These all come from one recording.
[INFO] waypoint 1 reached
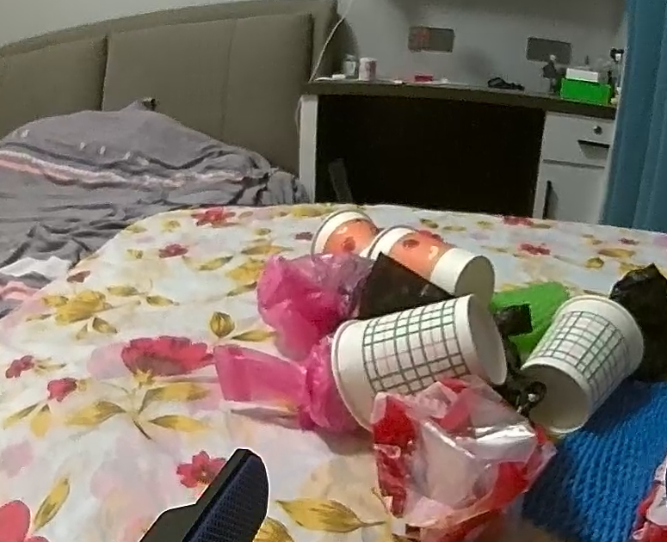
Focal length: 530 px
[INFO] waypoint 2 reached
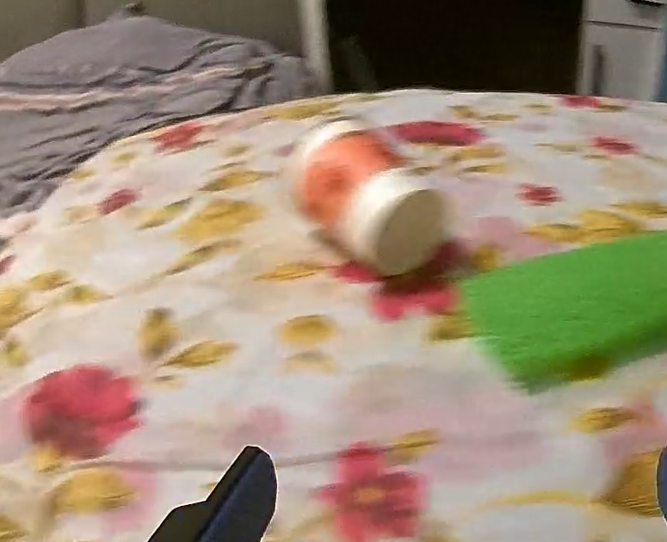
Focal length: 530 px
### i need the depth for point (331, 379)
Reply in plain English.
Relative to the camera, point (331, 379) sits at a depth of 0.231 m.

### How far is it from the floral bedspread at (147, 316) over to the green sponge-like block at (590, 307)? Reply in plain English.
The vector from the floral bedspread at (147, 316) to the green sponge-like block at (590, 307) has a length of 0.237 m.

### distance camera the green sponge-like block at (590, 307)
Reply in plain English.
Along the camera's viewing axis, the green sponge-like block at (590, 307) is 0.207 m out.

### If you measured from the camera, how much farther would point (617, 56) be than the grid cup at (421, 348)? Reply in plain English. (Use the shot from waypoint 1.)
Point (617, 56) is farther from the camera than the grid cup at (421, 348) by 1.250 m.

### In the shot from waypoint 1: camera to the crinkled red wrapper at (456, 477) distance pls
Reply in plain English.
From where the picture was taken, the crinkled red wrapper at (456, 477) is about 0.192 m away.

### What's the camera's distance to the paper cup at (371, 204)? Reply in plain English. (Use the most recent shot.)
The estimated depth of the paper cup at (371, 204) from the camera is 0.258 m.

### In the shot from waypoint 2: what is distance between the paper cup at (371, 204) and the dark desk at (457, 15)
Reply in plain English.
The Euclidean distance from the paper cup at (371, 204) to the dark desk at (457, 15) measures 1.333 m.

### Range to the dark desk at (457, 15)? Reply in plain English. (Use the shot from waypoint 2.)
The depth of the dark desk at (457, 15) is 1.349 m.

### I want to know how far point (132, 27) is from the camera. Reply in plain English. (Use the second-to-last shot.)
Point (132, 27) has a depth from the camera of 1.905 m.

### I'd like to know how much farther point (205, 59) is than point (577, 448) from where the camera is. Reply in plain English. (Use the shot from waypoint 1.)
Along the viewing axis, point (205, 59) lies beyond point (577, 448) by 1.530 m.

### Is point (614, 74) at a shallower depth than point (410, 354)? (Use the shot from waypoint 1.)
Nope

